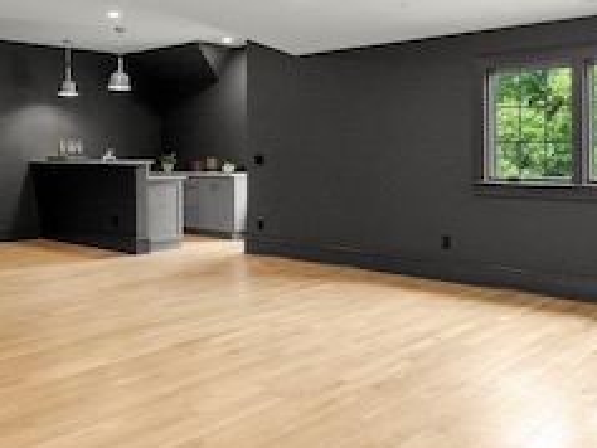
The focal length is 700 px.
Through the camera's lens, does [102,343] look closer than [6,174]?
Yes

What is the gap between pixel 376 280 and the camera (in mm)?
7073

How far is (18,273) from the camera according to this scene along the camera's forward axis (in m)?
6.90

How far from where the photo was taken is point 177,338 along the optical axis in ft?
15.0

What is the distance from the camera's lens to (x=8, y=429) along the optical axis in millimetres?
3000

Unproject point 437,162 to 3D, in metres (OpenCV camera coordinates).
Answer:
(1.32, -0.64, 7.19)

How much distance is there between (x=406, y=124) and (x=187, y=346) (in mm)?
3909

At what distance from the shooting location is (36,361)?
3.99m

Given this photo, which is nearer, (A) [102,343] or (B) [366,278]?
(A) [102,343]

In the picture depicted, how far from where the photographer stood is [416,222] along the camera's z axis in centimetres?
738

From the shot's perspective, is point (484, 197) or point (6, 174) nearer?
point (484, 197)

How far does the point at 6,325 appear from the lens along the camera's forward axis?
187 inches

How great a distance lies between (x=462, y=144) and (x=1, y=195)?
5.94 meters

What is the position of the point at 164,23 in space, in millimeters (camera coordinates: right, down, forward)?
(-1496, -2223, 7464)

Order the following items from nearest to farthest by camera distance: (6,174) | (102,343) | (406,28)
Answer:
1. (102,343)
2. (406,28)
3. (6,174)

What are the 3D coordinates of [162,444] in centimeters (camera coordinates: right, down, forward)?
(-58, 90, 294)

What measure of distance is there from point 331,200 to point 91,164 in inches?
122

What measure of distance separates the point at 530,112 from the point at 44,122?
631cm

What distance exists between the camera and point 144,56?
33.5 ft

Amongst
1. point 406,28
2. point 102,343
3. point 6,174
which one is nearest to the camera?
point 102,343

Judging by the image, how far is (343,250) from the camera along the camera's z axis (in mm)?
7884

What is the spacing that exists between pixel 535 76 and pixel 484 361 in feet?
11.1

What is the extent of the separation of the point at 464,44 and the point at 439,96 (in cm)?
56
